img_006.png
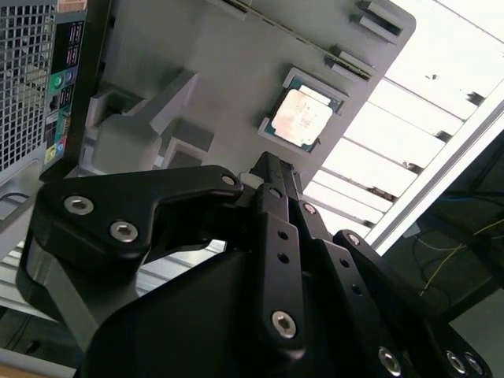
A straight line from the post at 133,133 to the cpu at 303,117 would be 15.9 cm long.
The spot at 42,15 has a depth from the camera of 19.0 cm.
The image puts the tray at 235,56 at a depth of 25.9 cm.
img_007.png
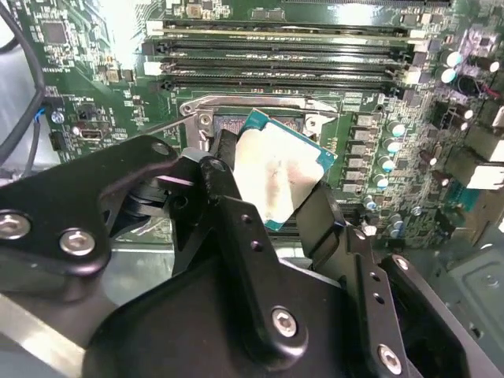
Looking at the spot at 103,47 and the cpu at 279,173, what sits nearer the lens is the cpu at 279,173.
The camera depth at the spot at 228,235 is 7.9 cm.
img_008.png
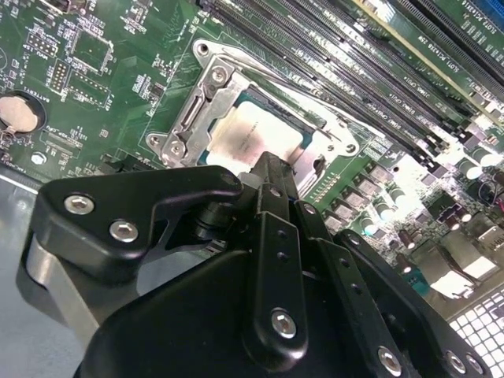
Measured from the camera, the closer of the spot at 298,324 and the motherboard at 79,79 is the spot at 298,324.
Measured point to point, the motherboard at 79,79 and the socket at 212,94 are 6.9 cm apart.
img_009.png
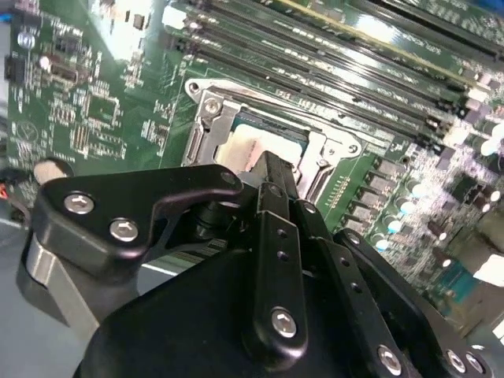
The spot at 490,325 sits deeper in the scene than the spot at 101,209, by 11.5 cm.
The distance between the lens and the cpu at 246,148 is 17.2 cm.
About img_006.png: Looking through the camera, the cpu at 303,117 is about 26.9 cm away.
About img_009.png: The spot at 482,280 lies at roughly 19.9 cm from the camera.
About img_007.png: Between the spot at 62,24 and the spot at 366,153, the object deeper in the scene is the spot at 366,153.
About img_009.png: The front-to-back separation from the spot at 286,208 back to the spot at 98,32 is 4.1 cm.
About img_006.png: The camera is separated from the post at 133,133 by 15.4 cm.
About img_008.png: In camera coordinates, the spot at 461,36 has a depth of 13.7 cm.
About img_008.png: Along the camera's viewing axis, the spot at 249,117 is 15.8 cm out.
